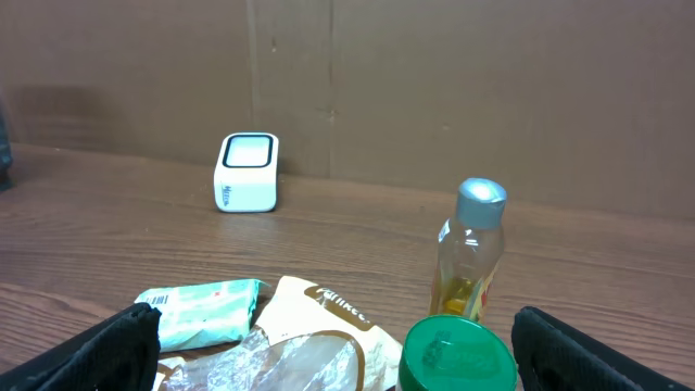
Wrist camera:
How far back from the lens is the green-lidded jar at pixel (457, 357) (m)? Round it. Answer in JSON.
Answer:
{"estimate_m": 0.21}
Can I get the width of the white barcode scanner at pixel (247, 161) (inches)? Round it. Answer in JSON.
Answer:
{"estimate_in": 3}
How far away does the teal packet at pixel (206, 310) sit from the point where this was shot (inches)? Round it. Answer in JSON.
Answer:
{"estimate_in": 12}
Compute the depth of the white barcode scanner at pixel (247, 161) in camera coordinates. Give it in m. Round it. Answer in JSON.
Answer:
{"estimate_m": 0.53}
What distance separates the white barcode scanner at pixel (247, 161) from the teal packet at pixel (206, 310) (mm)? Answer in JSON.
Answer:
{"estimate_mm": 264}
